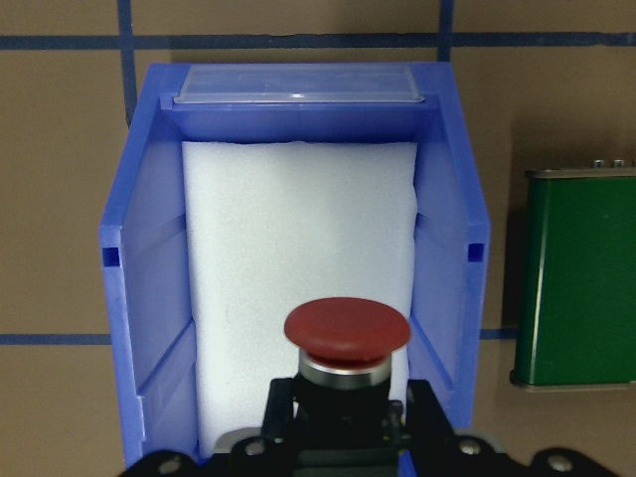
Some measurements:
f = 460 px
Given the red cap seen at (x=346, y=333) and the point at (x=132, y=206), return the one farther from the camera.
the point at (x=132, y=206)
